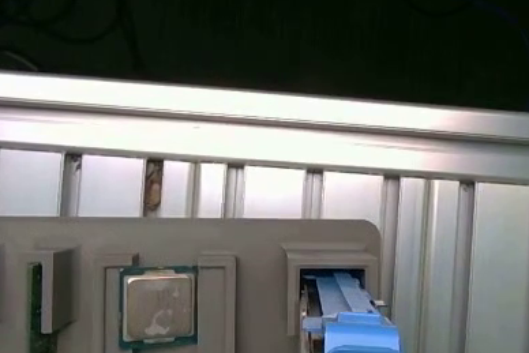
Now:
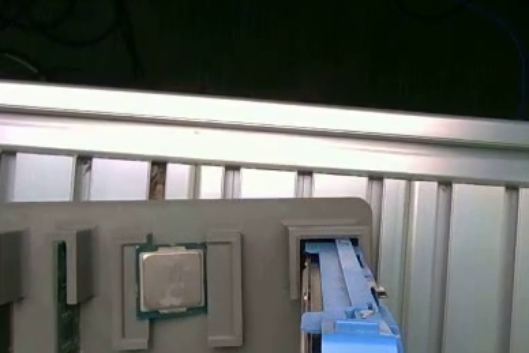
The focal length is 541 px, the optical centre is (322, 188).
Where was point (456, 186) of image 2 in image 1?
[479, 185]
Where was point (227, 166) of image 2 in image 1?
[229, 164]
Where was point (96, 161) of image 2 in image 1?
[86, 158]
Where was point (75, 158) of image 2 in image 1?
[64, 155]
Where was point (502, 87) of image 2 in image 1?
[511, 85]
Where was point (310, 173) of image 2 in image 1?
[320, 172]
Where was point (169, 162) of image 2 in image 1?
[167, 160]
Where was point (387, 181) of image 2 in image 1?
[404, 181]
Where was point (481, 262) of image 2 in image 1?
[507, 268]
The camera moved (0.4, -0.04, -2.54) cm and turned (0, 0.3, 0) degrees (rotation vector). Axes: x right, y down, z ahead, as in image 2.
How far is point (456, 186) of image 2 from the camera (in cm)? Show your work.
In image 1: (479, 185)
Lens distortion: small
With the camera's turn undone = (479, 185) rotated by (0, -0.3, 0) degrees = (476, 185)
Disparity in x = 476 - 456 = 20 px
Pixels from centre = 476 - 322 = 154 px
Depth = (focal length × move right - pixels from centre × move ahead) / disparity = (541 × 0.4 - 154 × (-2.54)) / 20 = (216.4 - (-391.16)) / 20 = 607.56 / 20 = 30.4 cm
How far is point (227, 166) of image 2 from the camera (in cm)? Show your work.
In image 1: (229, 164)
Lens distortion: small
With the camera's turn undone = (229, 164) rotated by (0, -0.3, 0) degrees = (226, 164)
Disparity in y = 164 - 166 = -2 px, too small to triangulate
Depth by eye ≈ 29.8 cm
